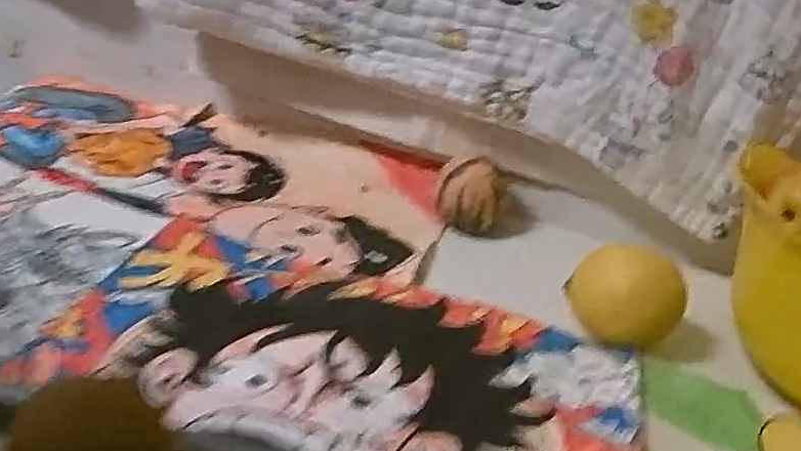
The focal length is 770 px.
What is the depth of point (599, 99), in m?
0.467
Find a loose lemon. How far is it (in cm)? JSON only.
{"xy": [627, 290], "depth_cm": 38.5}
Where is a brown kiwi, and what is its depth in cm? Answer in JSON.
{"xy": [83, 440], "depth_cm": 20.7}
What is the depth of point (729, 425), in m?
0.360
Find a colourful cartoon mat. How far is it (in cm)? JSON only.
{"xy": [258, 279], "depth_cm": 39.4}
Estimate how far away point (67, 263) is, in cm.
36.2
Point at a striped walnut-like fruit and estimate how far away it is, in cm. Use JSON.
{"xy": [471, 193], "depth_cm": 48.3}
